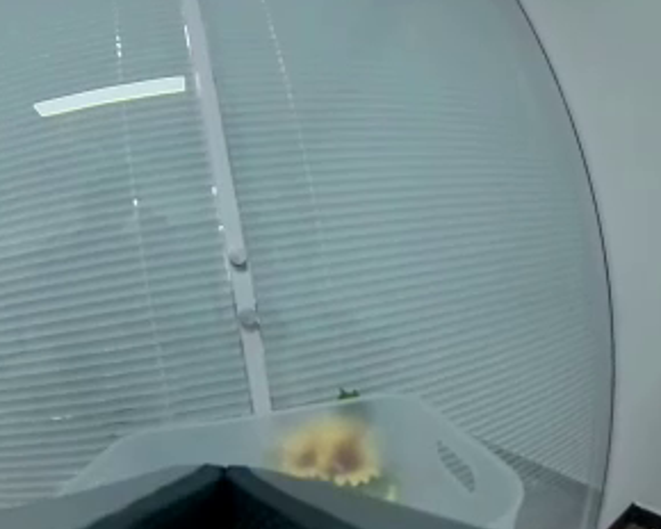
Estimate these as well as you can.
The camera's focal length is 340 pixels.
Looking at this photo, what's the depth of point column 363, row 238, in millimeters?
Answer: About 712mm
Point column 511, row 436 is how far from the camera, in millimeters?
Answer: About 812mm
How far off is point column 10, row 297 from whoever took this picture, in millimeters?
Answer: About 446mm
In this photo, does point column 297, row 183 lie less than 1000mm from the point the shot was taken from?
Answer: Yep
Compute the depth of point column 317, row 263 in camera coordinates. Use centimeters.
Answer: About 66.8cm
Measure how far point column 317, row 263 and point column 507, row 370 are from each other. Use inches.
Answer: About 21.5in
